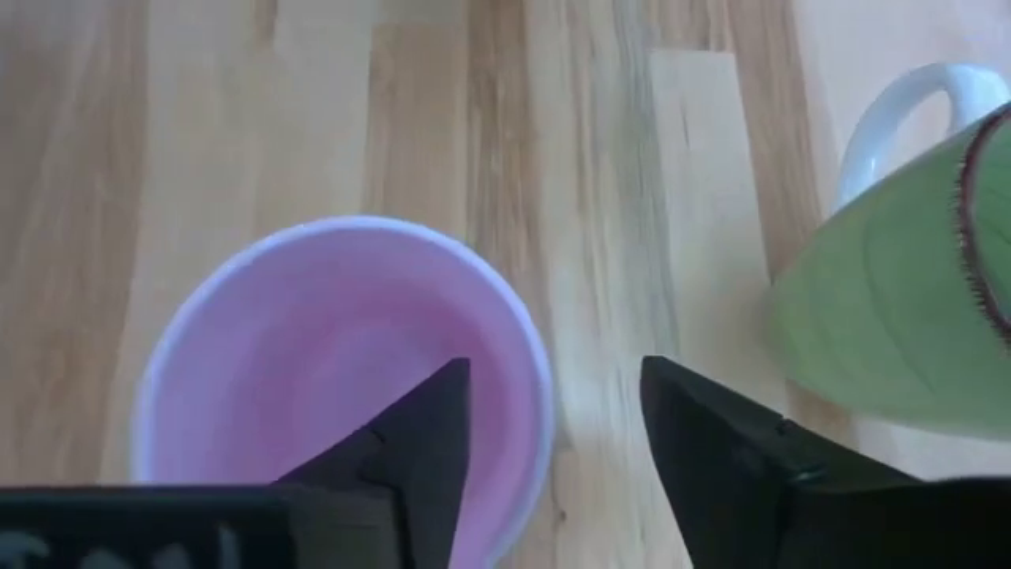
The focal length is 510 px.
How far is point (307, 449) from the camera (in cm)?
18.2
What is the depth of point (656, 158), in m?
0.233
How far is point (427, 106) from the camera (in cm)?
23.0
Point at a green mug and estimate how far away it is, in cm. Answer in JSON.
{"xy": [893, 290], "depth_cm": 13.5}
